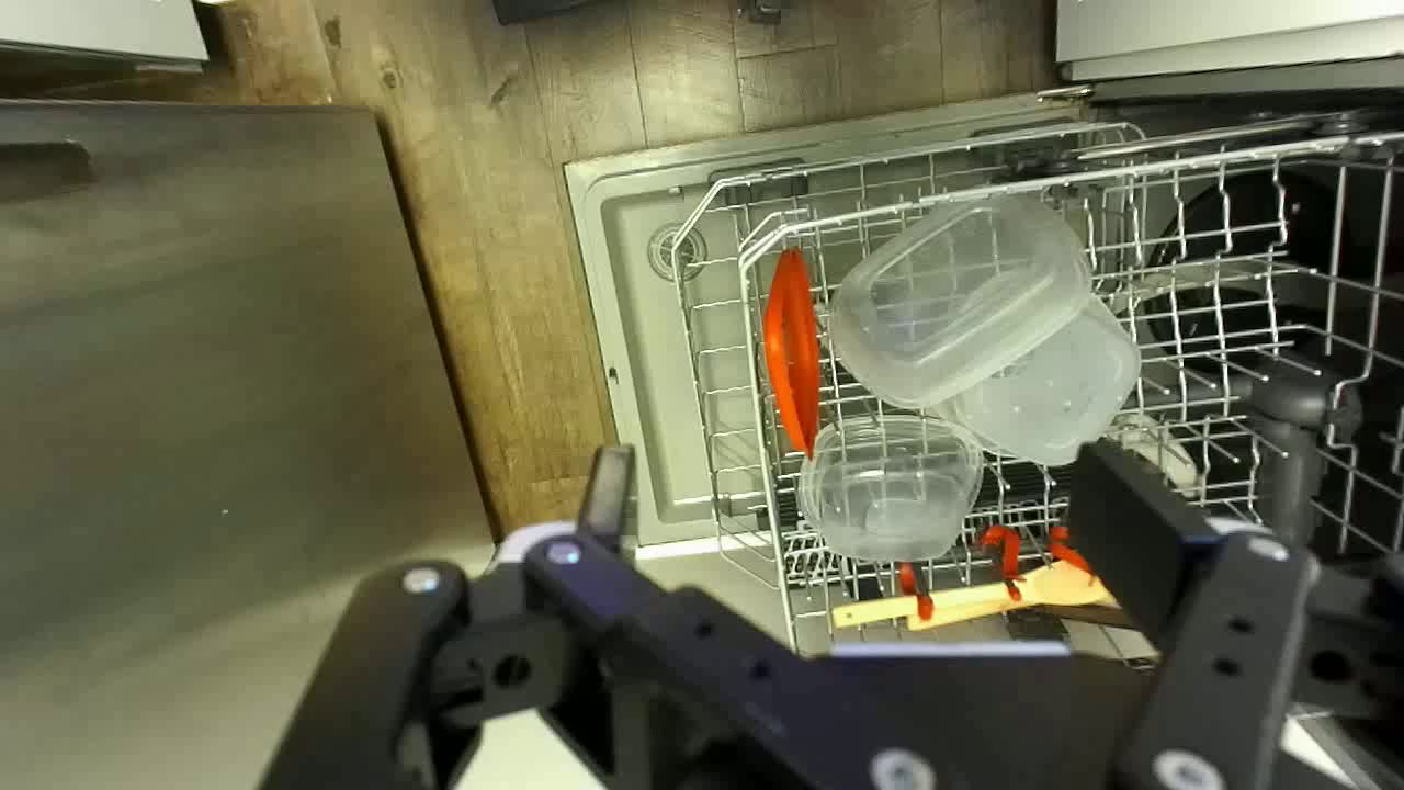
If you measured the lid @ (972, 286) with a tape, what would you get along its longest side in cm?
21.6 cm.
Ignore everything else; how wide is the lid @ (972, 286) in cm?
14.5 cm.
